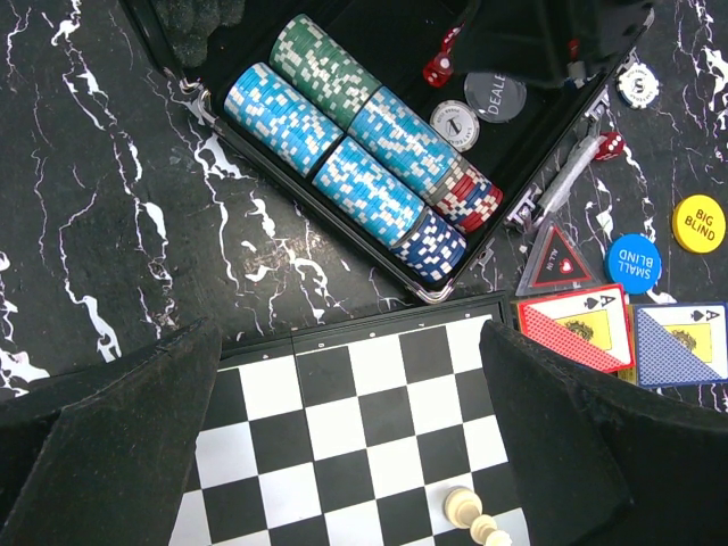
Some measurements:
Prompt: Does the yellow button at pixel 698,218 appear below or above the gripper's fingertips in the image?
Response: above

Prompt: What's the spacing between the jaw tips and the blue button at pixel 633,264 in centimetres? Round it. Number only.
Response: 32

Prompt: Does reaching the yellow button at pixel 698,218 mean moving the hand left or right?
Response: right

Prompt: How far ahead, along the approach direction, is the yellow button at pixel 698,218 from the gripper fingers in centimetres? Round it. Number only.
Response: 20

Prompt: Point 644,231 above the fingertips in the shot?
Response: yes

